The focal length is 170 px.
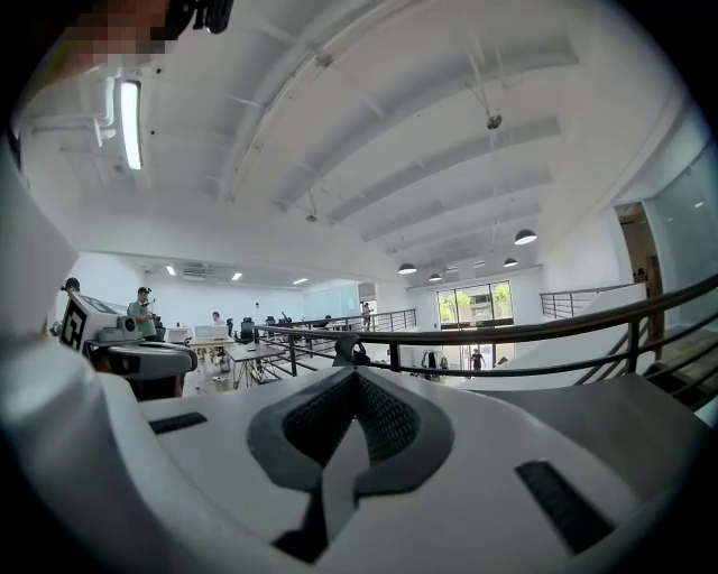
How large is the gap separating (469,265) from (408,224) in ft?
11.38

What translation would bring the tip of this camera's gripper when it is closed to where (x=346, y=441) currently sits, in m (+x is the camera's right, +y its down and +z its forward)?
(-0.035, 0.451, 0.332)

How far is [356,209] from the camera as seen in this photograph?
4.18m

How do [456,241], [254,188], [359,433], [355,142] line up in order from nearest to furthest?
[359,433], [355,142], [254,188], [456,241]

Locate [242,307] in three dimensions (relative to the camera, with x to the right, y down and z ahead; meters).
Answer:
(-5.117, 0.945, 6.613)

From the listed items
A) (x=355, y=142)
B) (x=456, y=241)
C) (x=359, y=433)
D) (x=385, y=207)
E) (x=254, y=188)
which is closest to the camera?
(x=359, y=433)

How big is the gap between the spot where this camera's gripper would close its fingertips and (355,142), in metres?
3.15

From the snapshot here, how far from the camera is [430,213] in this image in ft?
14.59

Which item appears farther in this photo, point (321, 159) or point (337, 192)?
point (337, 192)

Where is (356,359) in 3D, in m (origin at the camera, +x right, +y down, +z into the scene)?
(-0.018, 0.445, 0.986)

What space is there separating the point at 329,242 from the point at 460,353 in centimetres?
848.7

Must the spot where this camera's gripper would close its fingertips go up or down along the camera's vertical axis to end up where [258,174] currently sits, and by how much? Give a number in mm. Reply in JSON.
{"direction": "up", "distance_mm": 2197}

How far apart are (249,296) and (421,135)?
8071 mm

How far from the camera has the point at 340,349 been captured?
1.11 m

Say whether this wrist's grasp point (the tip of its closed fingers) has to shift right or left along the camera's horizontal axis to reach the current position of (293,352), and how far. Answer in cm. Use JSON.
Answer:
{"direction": "left", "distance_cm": 80.9}

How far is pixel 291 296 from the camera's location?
23.948 feet

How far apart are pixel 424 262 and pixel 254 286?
785.2cm

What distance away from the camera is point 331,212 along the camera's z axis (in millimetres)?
4562

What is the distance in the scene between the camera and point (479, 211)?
13.888 feet

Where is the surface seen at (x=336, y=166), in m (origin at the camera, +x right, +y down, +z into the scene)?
(-0.398, -2.068, 2.561)

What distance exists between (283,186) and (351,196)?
64.29 inches

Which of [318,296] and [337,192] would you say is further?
[318,296]

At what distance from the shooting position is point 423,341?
0.92m

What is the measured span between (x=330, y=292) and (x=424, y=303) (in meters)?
4.17

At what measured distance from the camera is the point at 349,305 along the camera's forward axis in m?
6.24

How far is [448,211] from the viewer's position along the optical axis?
4.15 metres
